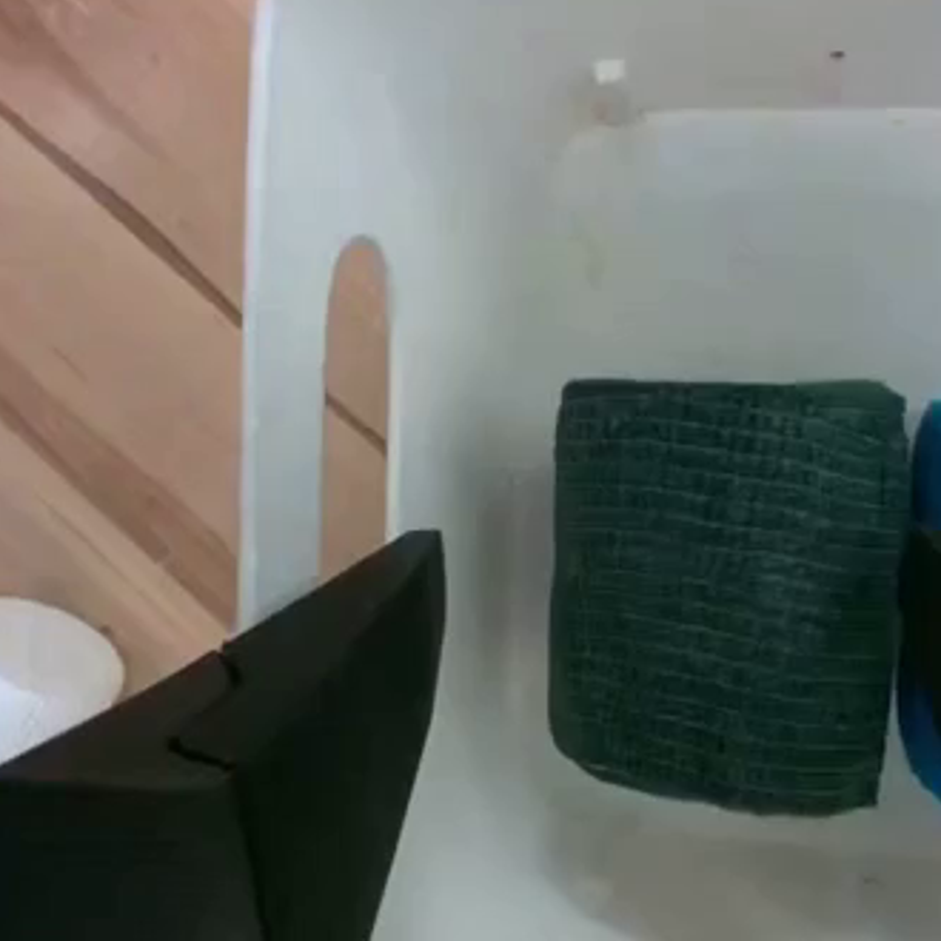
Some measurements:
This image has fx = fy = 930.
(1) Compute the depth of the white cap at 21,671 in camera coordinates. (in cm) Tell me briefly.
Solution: About 15.1 cm from the camera.
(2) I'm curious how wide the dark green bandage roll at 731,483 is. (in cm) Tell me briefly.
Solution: I'd estimate 4.2 cm.
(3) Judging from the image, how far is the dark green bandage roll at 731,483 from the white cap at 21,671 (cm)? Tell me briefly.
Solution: Straight line: 12.3 cm.
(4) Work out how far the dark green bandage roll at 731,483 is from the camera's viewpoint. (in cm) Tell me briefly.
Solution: The depth is 11.1 cm.
